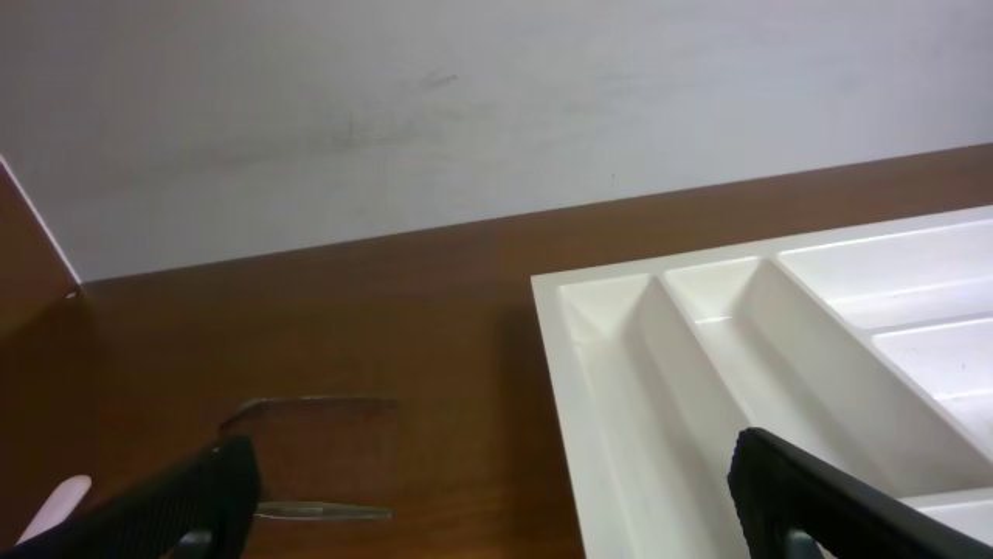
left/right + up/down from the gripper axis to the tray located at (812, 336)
It's 20.8 cm right and 10.7 cm down.

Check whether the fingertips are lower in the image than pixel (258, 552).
No.

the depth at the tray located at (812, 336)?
33.2 cm or so.

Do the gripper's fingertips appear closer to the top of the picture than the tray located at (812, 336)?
No.

